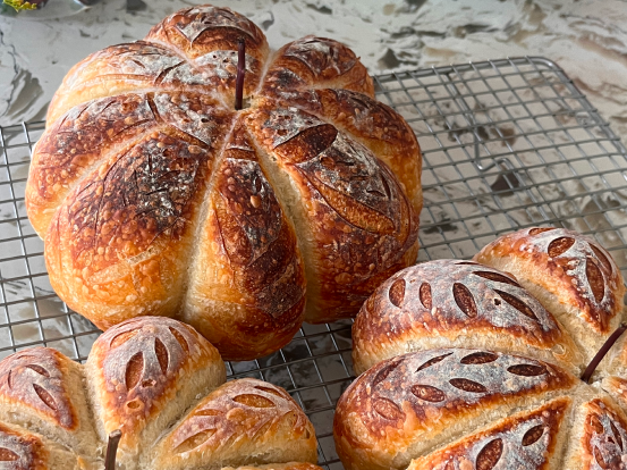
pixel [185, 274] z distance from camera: 561mm
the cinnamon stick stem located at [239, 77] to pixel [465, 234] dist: 185mm
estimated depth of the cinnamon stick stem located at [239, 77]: 568mm
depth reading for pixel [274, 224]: 555mm
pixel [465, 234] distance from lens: 694mm
